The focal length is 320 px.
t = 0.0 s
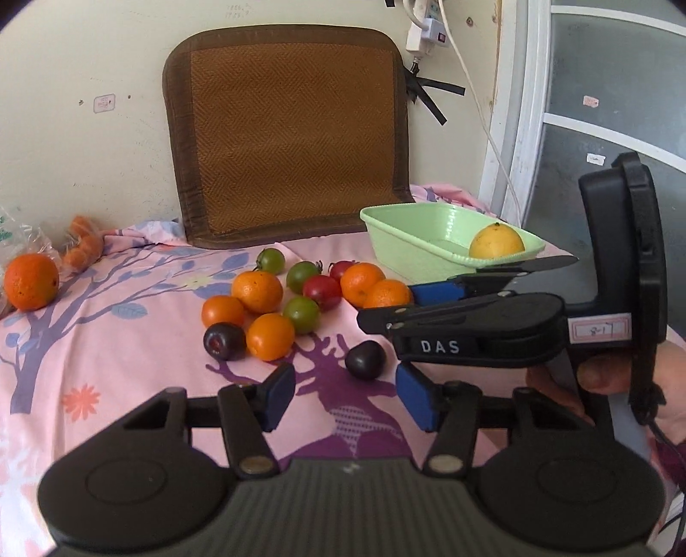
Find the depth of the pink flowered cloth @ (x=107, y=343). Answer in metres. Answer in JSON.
{"estimate_m": 0.197}

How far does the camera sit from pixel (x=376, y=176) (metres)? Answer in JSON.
{"estimate_m": 0.523}

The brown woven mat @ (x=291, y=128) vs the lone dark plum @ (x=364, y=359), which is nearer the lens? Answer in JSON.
{"estimate": "lone dark plum"}

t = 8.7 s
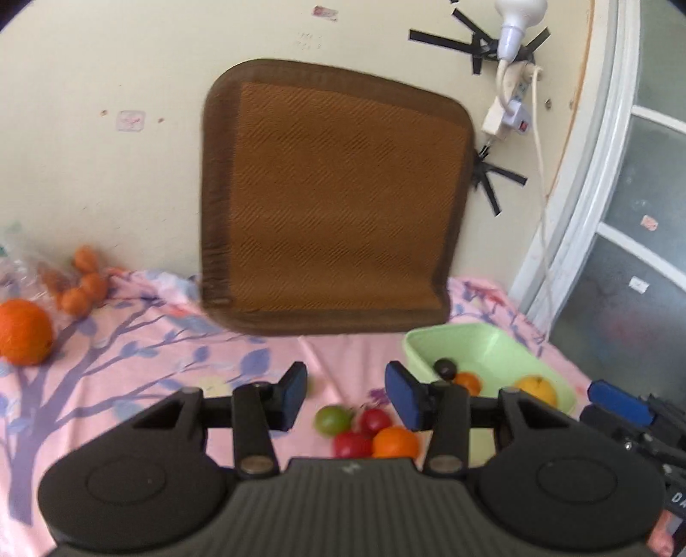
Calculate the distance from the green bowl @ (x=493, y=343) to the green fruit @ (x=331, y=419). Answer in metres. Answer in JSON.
{"estimate_m": 0.253}

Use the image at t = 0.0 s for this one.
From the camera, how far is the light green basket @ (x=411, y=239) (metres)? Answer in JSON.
{"estimate_m": 0.278}

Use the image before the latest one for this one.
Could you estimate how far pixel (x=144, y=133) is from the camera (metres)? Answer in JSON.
{"estimate_m": 0.333}

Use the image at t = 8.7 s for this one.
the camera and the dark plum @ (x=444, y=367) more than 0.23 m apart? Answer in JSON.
{"estimate": true}

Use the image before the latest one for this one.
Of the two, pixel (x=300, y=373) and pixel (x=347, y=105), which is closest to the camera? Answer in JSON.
{"estimate": "pixel (x=300, y=373)"}

